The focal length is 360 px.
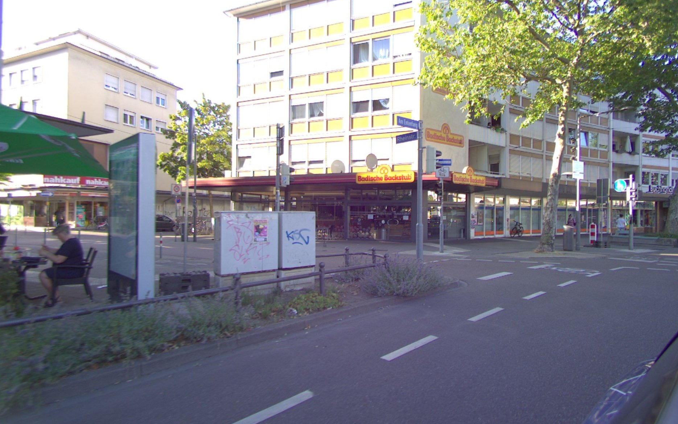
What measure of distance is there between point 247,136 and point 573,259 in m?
19.3

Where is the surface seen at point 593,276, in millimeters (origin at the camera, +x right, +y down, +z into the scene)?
(6094, 1487, 8768)

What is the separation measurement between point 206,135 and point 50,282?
2555 centimetres

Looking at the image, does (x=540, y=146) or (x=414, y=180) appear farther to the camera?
(x=540, y=146)

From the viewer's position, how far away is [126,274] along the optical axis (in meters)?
8.73

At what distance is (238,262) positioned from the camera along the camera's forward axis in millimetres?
6393

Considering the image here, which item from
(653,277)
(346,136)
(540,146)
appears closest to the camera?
(653,277)

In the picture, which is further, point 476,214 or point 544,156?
point 544,156

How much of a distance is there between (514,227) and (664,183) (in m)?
16.7

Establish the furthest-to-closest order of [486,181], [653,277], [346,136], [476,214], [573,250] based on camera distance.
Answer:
[476,214], [346,136], [486,181], [573,250], [653,277]

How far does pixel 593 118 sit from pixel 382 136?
21.9 meters

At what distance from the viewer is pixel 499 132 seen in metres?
24.6

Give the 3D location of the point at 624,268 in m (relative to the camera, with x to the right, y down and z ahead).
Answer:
(8.05, 1.54, 10.34)

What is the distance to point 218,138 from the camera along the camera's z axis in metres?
31.2

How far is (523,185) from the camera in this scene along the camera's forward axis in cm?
2176

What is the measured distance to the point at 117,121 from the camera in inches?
1392

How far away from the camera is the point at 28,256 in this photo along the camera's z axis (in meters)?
5.32

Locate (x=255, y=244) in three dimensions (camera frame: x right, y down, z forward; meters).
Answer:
(-1.54, 0.57, 6.61)

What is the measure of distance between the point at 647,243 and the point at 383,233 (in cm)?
1486

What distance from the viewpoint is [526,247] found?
16864mm

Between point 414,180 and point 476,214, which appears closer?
point 414,180

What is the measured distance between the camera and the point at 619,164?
35.1 meters

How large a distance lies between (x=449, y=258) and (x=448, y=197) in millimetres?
9418
